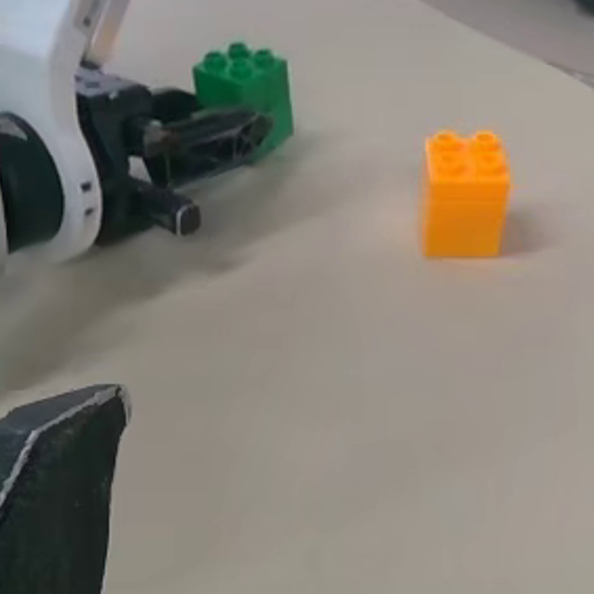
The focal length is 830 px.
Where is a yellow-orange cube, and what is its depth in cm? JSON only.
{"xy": [464, 166], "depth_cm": 31.9}
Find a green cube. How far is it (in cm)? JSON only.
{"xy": [238, 76], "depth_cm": 35.9}
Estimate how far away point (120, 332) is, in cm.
30.4
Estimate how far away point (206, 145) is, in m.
0.331
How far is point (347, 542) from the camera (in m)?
0.238
